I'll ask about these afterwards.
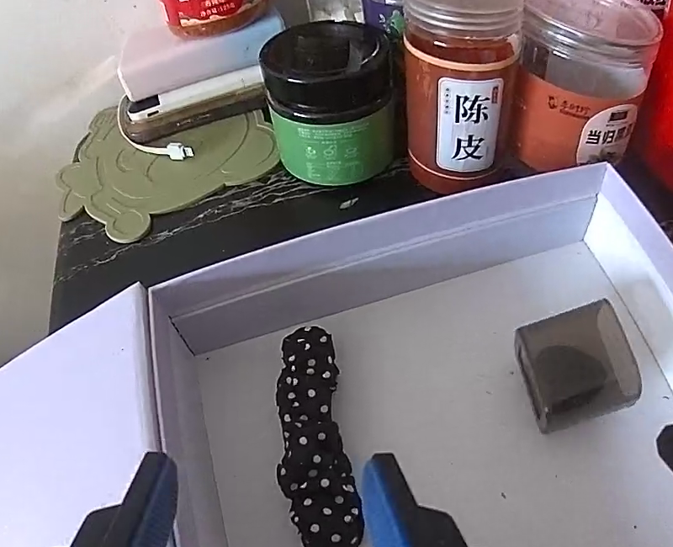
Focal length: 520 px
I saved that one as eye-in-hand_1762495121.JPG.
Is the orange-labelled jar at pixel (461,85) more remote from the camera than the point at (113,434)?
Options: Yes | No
Yes
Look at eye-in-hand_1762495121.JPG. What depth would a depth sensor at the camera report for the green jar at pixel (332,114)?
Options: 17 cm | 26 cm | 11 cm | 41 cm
26 cm
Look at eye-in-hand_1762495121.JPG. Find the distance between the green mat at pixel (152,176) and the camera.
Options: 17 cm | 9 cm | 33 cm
33 cm
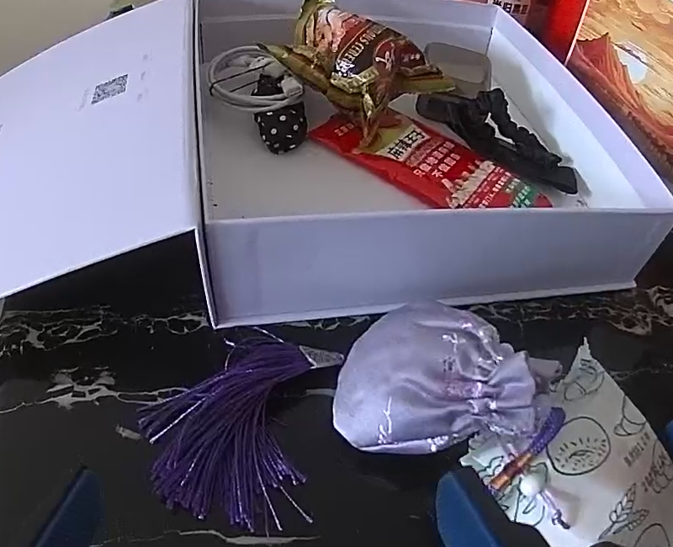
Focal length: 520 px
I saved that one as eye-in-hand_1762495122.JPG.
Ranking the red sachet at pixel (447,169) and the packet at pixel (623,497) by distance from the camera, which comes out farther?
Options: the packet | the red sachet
the red sachet
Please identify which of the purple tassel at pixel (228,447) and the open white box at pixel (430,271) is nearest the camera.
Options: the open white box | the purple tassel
the purple tassel
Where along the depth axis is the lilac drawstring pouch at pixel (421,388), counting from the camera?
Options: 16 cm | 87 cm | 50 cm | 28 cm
16 cm
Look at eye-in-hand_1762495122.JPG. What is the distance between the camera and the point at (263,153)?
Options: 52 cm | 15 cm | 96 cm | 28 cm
28 cm
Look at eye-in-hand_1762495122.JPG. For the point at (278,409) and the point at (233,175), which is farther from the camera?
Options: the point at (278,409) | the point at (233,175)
the point at (233,175)
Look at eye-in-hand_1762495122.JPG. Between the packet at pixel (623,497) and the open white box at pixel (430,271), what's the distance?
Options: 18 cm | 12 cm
12 cm
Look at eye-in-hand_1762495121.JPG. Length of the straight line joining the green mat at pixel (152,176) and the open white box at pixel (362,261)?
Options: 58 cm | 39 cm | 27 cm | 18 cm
18 cm
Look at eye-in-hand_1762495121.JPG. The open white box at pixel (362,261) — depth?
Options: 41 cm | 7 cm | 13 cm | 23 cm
23 cm
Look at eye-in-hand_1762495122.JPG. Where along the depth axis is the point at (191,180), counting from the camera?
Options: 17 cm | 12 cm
17 cm
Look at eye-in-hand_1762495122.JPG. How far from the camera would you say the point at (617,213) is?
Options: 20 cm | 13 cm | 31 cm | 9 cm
20 cm
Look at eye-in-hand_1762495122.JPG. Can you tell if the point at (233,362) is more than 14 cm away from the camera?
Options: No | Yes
Yes
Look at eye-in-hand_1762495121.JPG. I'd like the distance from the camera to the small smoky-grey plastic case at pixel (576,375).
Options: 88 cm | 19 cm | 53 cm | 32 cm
19 cm
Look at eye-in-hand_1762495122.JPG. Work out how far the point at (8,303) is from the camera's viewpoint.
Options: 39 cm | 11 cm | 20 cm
20 cm
